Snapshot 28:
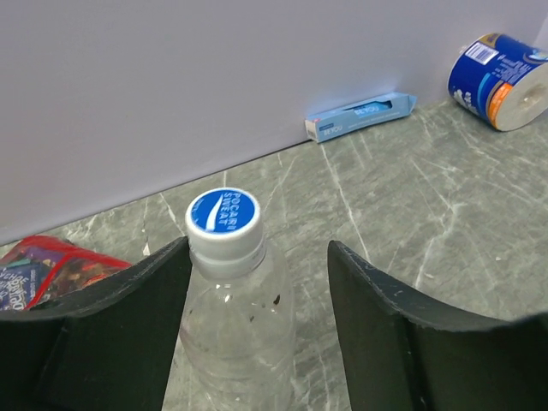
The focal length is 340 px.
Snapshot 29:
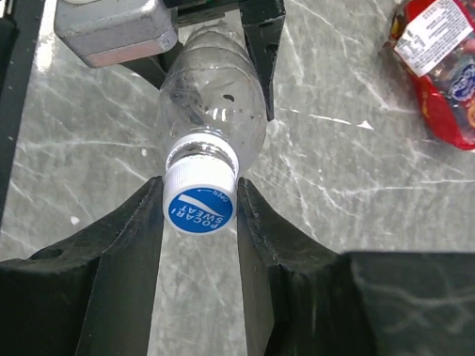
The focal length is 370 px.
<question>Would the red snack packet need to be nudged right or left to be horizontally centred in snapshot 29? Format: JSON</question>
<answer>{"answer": "left"}</answer>
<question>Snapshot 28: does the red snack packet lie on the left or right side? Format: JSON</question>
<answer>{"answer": "left"}</answer>
